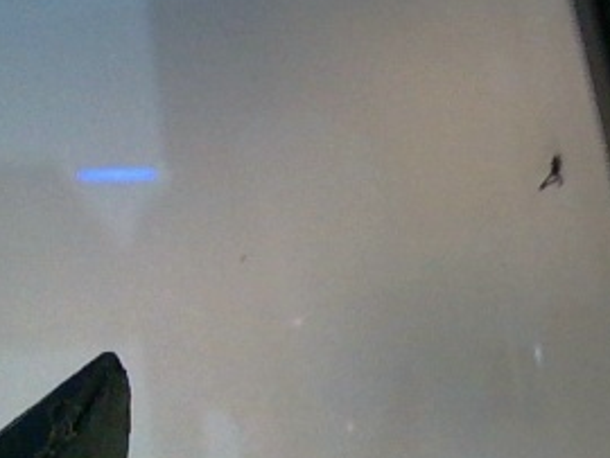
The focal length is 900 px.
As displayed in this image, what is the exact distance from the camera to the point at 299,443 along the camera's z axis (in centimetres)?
28.5

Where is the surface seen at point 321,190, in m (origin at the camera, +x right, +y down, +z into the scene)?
(0.006, -0.013, 0.300)

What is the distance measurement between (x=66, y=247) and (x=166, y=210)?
33 millimetres

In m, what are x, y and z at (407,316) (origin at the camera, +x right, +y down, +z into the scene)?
(0.034, 0.028, 0.292)

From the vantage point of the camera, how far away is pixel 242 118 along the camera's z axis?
30.5 centimetres

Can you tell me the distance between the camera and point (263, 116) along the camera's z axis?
0.30 m

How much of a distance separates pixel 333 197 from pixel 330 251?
0.02 metres

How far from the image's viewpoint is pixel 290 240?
0.977 feet

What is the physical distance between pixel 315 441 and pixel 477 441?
0.05 metres

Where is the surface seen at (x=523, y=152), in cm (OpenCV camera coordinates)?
(7.4, -2.6, 30.0)

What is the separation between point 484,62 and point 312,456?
0.472ft

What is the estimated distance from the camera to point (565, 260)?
0.961 ft

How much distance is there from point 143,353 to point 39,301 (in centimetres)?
3.6

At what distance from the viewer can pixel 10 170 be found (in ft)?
0.99

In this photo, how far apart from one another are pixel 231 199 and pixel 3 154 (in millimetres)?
74

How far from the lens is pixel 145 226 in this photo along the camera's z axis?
0.980 ft

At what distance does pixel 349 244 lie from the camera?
11.68 inches

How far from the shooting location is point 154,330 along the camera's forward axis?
0.29 m
